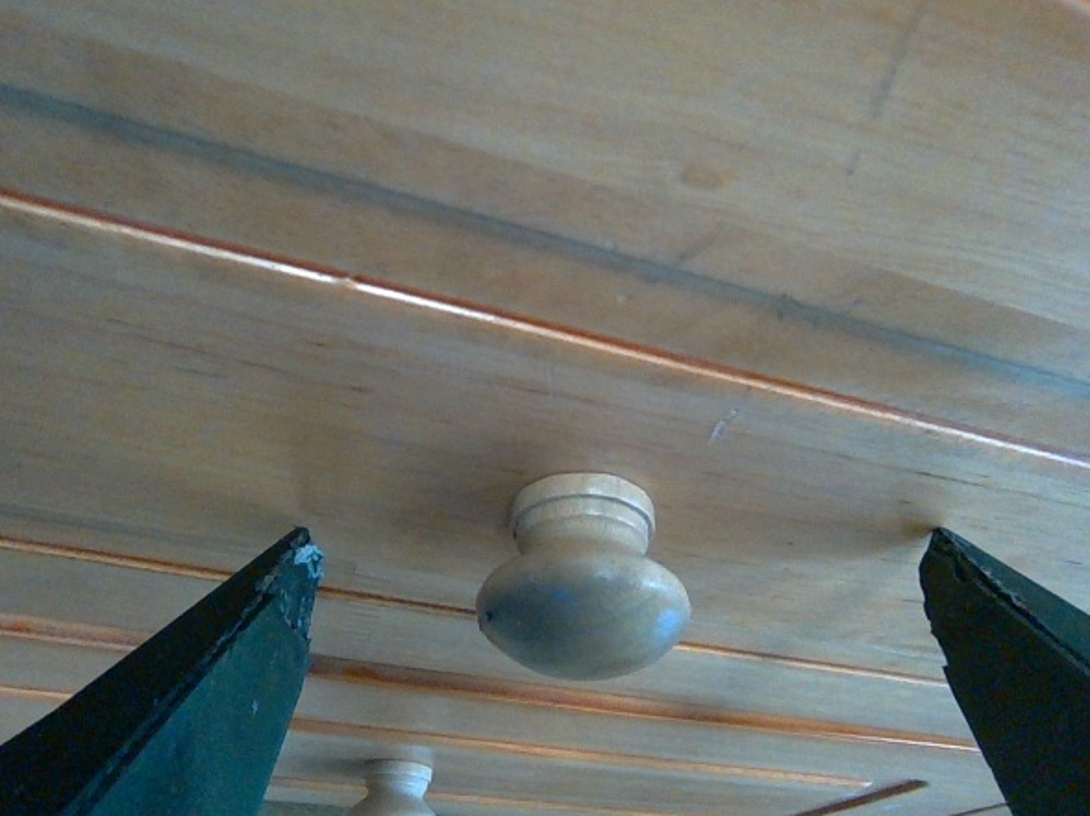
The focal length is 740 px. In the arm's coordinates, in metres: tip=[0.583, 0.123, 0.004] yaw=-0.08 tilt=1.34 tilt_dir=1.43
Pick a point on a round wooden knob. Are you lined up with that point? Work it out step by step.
Round wooden knob: at (583, 593)
Going straight down, the gripper lands at: (604, 546)
Error right in the picture ≈ -0.007 m
Error up in the picture ≈ -0.015 m
Picture right, in the arm's axes = (cos(yaw), sin(yaw)) = (cos(-0.08), sin(-0.08)) = (0.997, -0.080)
Picture up, in the arm's axes = (-sin(yaw), cos(yaw)) = (0.080, 0.997)
Move = error right * picture right + error up * picture up = -0.007 * (0.997, -0.080) + (-0.015) * (0.080, 0.997) = (-0.008, -0.014) m
Target = tip + move = (0.583, 0.123) + (-0.008, -0.014) = (0.575, 0.109) m
Length of the move = sqrt((-0.008)^2 + (-0.014)^2) = 0.016 m
Lined up (within 0.02 m)? 0.016 < 0.02, so yes
